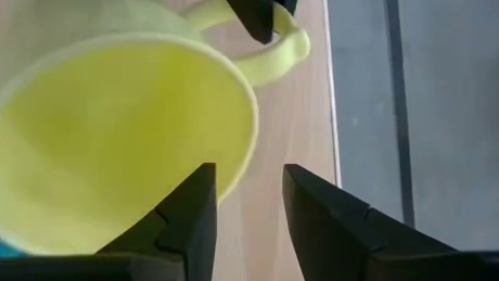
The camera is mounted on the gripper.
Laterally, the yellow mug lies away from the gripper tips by 5 centimeters left.
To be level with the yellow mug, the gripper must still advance 4 centimeters.
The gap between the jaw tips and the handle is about 4 centimeters.
